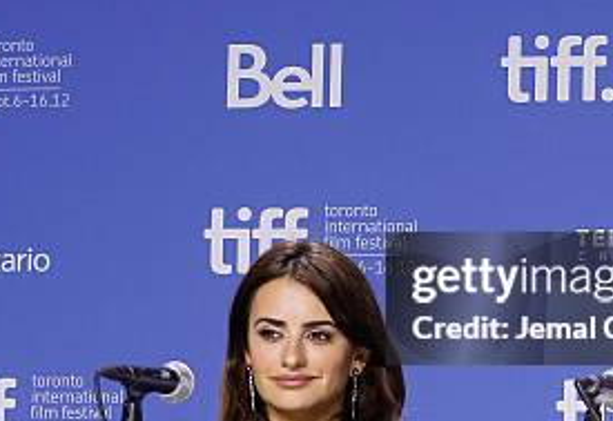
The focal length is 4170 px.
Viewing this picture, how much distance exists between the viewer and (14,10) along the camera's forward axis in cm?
978

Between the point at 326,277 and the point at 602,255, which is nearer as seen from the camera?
the point at 326,277

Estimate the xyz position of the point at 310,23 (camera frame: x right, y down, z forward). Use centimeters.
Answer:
(1, -43, 953)

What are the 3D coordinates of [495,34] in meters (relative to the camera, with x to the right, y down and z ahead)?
(0.43, -0.40, 9.41)

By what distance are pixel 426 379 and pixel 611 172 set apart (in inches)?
24.4

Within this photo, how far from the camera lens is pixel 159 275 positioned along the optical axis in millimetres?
9555

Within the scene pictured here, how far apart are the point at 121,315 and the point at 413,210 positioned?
74 cm

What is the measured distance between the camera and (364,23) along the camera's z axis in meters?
9.50

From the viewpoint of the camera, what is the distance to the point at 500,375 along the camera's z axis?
9278 millimetres

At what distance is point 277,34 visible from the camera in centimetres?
956

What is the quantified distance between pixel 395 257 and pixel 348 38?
55cm

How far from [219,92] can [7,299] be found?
0.69 meters

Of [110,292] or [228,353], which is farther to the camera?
[110,292]

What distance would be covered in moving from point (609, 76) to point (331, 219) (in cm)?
70

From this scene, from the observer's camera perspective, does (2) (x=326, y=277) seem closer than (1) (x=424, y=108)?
Yes

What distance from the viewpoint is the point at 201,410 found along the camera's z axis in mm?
9335

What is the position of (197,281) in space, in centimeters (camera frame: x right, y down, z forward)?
(-25, 16, 951)

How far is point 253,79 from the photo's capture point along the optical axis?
9613 millimetres

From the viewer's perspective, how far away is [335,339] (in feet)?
24.5

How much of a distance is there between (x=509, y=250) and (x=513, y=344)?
210 millimetres

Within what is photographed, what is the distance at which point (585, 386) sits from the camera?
6.43 meters
